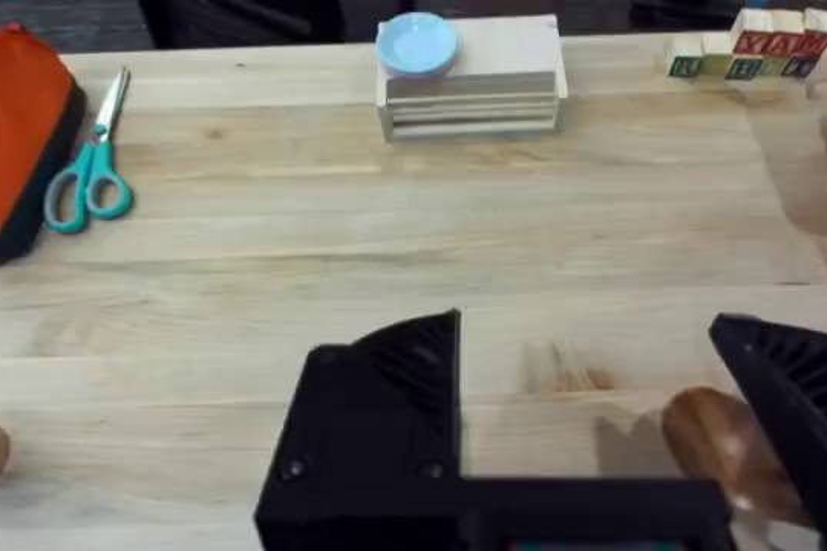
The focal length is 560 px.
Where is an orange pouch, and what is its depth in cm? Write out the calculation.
Location: (29, 92)
Edge pixels: (31, 35), (31, 247)
Size in the image = 247 − 35 = 212 px
Physical size ≈ 21.6 cm
Distance = focal length × physical size / size in the image = 560 × 21.6 / 212 = 57.1 cm
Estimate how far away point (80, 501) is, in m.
0.436
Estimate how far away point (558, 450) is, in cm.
44.6
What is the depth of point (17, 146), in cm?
52.7
